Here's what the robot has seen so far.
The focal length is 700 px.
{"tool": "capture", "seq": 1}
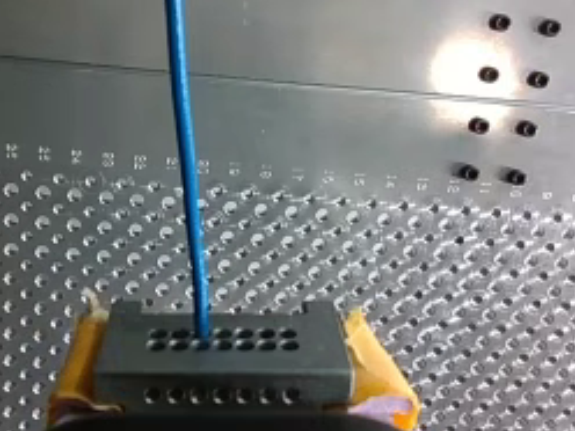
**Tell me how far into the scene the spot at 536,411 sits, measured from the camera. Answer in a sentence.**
Relative to the camera, the spot at 536,411 sits at a depth of 20.2 in.

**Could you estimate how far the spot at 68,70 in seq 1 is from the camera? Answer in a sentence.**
Looking through the camera, the spot at 68,70 in seq 1 is about 16.2 in away.

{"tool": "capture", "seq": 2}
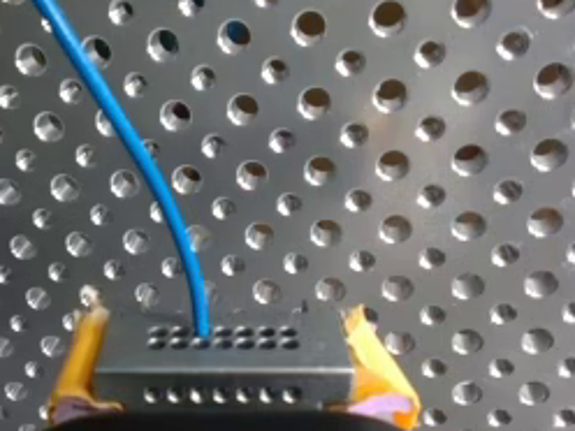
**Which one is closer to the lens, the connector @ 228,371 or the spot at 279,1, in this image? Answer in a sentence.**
Checking the connector @ 228,371 against the spot at 279,1, the one with less depth is the connector @ 228,371.

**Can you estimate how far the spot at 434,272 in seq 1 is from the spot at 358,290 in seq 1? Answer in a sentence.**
Going straight from the spot at 358,290 in seq 1 to the spot at 434,272 in seq 1 covers 2.0 in.

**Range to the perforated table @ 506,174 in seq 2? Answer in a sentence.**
The distance from the camera to the perforated table @ 506,174 in seq 2 comes out to 7.9 in.

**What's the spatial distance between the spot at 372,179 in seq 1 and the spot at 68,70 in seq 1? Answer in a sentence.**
The real-world distance between the spot at 372,179 in seq 1 and the spot at 68,70 in seq 1 is approximately 7.8 in.

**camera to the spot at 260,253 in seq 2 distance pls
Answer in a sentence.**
The depth of the spot at 260,253 in seq 2 is 8.6 in.

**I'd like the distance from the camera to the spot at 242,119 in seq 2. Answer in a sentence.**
The image puts the spot at 242,119 in seq 2 at a depth of 7.9 in.

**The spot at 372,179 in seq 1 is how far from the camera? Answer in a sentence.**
The spot at 372,179 in seq 1 has a depth from the camera of 17.8 in.

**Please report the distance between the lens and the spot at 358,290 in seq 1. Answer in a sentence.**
The camera is separated from the spot at 358,290 in seq 1 by 18.7 in.

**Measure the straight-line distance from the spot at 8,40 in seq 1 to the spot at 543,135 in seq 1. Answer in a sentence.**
Measured point to point, the spot at 8,40 in seq 1 and the spot at 543,135 in seq 1 are 13.0 in apart.

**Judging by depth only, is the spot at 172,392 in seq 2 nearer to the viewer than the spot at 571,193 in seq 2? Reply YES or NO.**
YES

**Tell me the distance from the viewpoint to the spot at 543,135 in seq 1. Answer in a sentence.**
The camera sees the spot at 543,135 in seq 1 at a depth of 18.0 in.

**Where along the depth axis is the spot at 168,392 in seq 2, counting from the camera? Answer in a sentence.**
Relative to the camera, the spot at 168,392 in seq 2 sits at a depth of 4.4 in.

